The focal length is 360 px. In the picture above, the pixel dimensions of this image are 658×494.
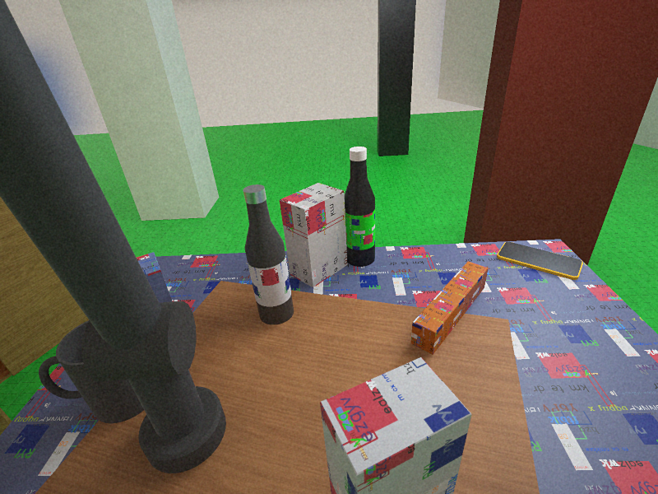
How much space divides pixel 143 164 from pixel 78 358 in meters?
2.06

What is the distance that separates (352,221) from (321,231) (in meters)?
0.07

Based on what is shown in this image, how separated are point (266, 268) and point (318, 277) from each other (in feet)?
0.53

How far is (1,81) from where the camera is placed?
196 millimetres

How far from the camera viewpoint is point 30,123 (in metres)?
0.21

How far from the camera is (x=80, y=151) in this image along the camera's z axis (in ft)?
0.81

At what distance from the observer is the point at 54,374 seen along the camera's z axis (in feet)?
1.79

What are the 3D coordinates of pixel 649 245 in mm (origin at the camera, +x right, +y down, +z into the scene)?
(1609, -6, 1824)

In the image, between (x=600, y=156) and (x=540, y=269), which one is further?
(x=600, y=156)

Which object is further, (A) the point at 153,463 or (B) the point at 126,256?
(A) the point at 153,463

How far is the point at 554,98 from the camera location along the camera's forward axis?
4.285 ft

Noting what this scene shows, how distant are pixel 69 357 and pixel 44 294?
124.2 cm

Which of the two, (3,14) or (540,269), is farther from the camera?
(540,269)

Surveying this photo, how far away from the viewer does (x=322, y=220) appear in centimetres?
64.0

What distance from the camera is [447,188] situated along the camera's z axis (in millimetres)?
2591

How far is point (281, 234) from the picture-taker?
2170mm

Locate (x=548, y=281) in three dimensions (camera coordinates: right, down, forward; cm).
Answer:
(39.7, 6.2, 65.8)
